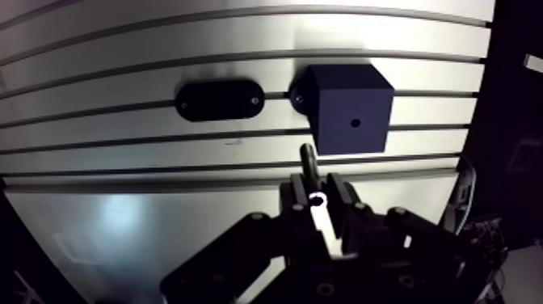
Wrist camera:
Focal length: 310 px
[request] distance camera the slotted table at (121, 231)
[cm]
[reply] 48.2 cm.
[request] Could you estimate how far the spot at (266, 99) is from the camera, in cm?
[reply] 35.9 cm.
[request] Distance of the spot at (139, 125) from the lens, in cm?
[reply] 37.8 cm.
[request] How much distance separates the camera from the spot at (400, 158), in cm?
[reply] 40.8 cm.
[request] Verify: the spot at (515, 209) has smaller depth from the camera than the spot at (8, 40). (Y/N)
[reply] N.
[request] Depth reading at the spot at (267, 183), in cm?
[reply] 42.6 cm.
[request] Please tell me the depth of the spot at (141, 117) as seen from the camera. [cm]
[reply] 37.1 cm.
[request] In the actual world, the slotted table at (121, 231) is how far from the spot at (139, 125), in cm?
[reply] 21.4 cm.
